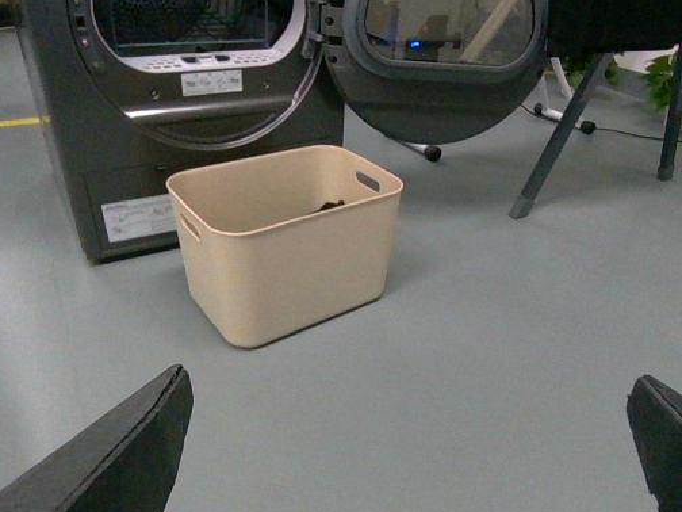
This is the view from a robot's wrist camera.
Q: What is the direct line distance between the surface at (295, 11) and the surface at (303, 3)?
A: 1.0 inches
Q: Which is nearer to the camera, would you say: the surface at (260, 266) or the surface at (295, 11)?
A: The surface at (260, 266)
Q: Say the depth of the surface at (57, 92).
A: 37.8 inches
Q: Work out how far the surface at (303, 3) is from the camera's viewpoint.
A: 43.5 inches
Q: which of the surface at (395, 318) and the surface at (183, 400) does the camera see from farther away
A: The surface at (395, 318)
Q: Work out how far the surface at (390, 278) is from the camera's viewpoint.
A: 45.6 inches
